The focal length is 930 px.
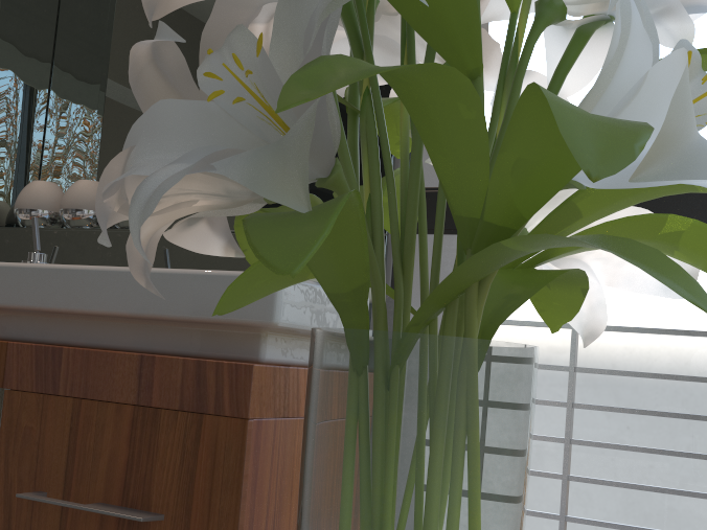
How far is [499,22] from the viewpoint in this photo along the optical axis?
4.19 meters

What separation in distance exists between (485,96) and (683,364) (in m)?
1.43

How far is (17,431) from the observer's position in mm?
1588

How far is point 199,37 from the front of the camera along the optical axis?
2.09m

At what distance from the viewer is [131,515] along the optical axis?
55.1 inches

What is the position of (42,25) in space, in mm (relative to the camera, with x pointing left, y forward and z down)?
(865, 2567, -665)

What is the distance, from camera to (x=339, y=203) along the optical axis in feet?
1.39

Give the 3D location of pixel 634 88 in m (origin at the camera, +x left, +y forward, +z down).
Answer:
(-0.14, 0.47, -0.09)

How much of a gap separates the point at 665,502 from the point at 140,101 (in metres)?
3.66

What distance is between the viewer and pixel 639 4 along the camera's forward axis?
44 cm

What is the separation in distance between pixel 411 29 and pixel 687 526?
137 inches

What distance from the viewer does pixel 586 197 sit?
0.61m

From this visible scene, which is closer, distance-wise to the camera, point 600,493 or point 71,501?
point 71,501

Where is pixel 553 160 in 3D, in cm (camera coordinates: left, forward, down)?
(-10, 47, -5)

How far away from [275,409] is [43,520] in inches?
17.8

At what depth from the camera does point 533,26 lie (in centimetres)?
59

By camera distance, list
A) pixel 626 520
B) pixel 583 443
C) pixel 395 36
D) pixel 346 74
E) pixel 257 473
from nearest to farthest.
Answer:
1. pixel 346 74
2. pixel 395 36
3. pixel 257 473
4. pixel 626 520
5. pixel 583 443

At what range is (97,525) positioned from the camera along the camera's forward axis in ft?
4.88

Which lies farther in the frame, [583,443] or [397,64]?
[583,443]

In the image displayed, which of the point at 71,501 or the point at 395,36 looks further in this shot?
the point at 71,501

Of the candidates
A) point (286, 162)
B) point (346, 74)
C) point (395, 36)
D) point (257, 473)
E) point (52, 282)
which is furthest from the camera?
point (52, 282)

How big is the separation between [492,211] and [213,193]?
0.19 m

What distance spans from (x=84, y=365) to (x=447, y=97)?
1224 mm
